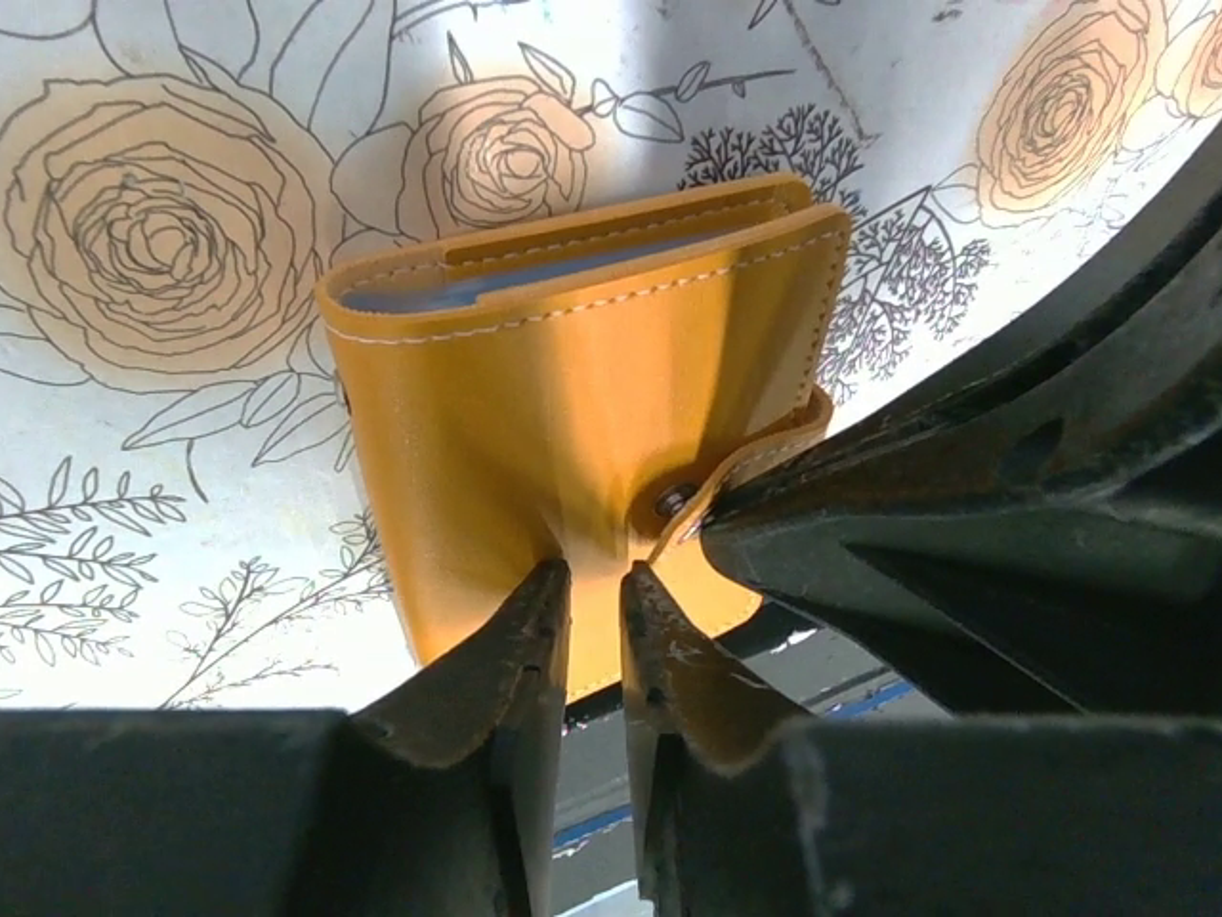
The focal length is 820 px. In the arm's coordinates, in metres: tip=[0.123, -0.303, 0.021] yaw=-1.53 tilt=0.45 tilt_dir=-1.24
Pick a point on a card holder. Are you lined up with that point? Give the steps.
Card holder: at (575, 352)
Spot straight below the gripper: (587, 570)
Gap right in the picture ≈ -0.004 m
Gap up in the picture ≈ 0.051 m
Picture right, in the arm's axes = (cos(yaw), sin(yaw)) = (cos(-1.53), sin(-1.53)) = (0.041, -0.999)
Picture up, in the arm's axes = (-sin(yaw), cos(yaw)) = (0.999, 0.041)
Move = gap right × picture right + gap up × picture up = -0.004 × (0.041, -0.999) + 0.051 × (0.999, 0.041) = (0.051, 0.006) m
New position = tip + move = (0.123, -0.303) + (0.051, 0.006) = (0.174, -0.297) m
Distance to move = √(0.051² + 0.006²) = 0.051 m
Lined up (within 0.02 m)? 0.051 ≥ 0.02, so no
